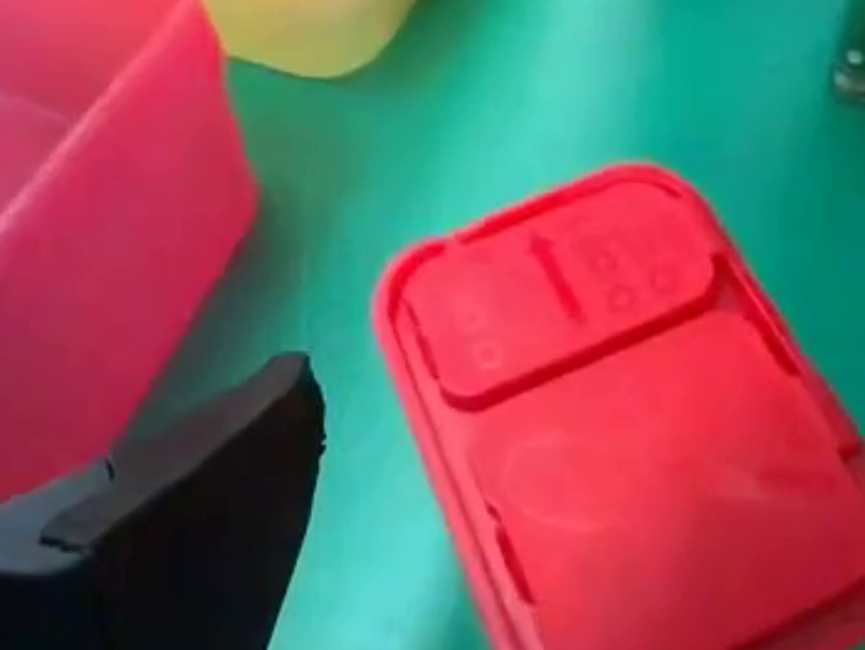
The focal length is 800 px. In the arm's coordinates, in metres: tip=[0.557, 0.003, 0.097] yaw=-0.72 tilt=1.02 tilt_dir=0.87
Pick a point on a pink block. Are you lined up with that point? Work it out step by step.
Pink block: pixel (636, 418)
Spot straight below the gripper: (606, 396)
Offset right in the image ≈ 0.002 m
Offset up in the image ≈ -0.011 m
Image right, in the arm's axes = (cos(yaw), sin(yaw)) = (cos(-0.72), sin(-0.72)) = (0.752, -0.659)
Image up, in the arm's axes = (-sin(yaw), cos(yaw)) = (0.659, 0.752)
Move = offset right × image right + offset up × image up = 0.002 × (0.752, -0.659) + (-0.011) × (0.659, 0.752) = (-0.006, -0.010) m
Target = tip + move = (0.557, 0.003) + (-0.006, -0.010) = (0.551, -0.007) m
Distance to move = √((-0.006)² + (-0.010)²) = 0.012 m
Lined up (within 0.02 m)? 0.012 < 0.02, so yes
